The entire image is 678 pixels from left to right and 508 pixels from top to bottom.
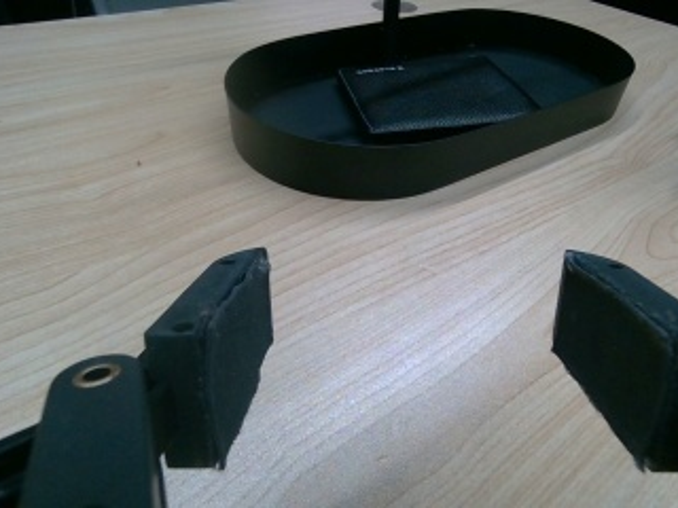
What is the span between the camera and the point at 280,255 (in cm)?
20.0

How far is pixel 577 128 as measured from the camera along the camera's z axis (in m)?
0.28

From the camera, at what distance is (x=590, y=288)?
0.08m

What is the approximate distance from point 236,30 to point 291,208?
0.869 feet

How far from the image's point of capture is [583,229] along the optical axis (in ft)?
0.71

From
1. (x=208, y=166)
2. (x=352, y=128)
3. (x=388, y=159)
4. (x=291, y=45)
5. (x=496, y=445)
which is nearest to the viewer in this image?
(x=496, y=445)

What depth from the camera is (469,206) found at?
0.754 feet

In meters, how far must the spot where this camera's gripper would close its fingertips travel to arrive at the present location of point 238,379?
0.05

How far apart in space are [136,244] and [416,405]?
135 millimetres

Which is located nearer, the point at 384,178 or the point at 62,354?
the point at 62,354

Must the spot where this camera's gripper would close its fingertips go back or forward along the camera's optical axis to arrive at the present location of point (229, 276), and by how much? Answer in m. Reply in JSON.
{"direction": "back", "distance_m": 0.025}

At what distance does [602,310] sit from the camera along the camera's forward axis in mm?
79

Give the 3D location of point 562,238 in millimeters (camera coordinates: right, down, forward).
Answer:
(107, -8, 213)

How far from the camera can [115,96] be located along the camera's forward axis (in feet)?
1.00

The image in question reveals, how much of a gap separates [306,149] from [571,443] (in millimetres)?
159

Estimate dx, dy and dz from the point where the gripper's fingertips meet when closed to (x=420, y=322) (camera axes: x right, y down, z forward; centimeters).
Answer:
(1.3, 2.0, 6.2)

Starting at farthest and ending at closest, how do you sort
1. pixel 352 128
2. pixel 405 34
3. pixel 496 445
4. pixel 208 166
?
pixel 405 34, pixel 352 128, pixel 208 166, pixel 496 445

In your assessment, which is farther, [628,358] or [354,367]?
[354,367]

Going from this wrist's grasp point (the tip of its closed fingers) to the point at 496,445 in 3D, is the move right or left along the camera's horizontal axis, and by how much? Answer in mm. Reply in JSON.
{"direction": "right", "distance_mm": 31}

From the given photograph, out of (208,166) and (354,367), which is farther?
(208,166)

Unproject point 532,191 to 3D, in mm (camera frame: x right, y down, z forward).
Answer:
(105, -34, 241)

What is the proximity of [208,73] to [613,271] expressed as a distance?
0.32m

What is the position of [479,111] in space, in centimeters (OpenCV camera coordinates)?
(8.4, -8.5, 26.7)

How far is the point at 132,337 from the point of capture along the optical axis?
16.6cm

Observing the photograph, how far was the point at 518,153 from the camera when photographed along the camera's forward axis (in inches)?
10.29

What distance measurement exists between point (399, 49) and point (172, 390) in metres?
0.34

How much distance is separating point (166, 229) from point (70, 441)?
16.5 cm
